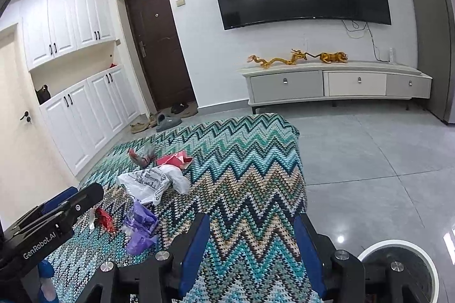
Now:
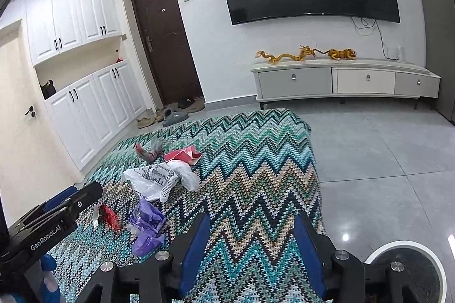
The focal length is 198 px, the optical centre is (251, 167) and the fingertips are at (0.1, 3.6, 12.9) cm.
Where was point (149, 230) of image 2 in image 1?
[143, 231]
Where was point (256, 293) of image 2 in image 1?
[243, 289]
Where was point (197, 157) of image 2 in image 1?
[188, 162]
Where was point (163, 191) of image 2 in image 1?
[156, 194]
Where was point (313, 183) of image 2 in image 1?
[298, 185]
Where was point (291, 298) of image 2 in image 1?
[276, 293]
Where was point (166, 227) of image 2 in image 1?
[158, 229]
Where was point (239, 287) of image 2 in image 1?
[227, 283]
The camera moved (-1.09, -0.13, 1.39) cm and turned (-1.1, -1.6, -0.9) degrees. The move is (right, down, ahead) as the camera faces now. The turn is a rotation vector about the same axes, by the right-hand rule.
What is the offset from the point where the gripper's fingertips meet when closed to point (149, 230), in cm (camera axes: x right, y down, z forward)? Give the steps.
Same point in image 1: (143, 231)
Lens distortion: too large to triangulate
Estimated depth ≈ 22.8 cm
Right of the camera ≈ -13.6 cm
Down from the camera ≈ 8.4 cm
Offset = (right, down, depth) - fingertips = (-13.6, 8.4, 22.8) - (0.1, 3.6, 12.9) = (-13.7, 4.8, 9.9) cm
Would closing now pinch that exact spot? no
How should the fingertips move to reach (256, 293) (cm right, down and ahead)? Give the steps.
Same point in image 1: (243, 289)
Lens distortion: too large to triangulate
Estimated depth ≈ 16.7 cm
Right of the camera ≈ 0.5 cm
Down from the camera ≈ 12.5 cm
Offset = (right, down, depth) - fingertips = (0.5, 12.5, 16.7) - (0.1, 3.6, 12.9) = (0.4, 8.9, 3.8) cm
Would closing now pinch that exact spot? no
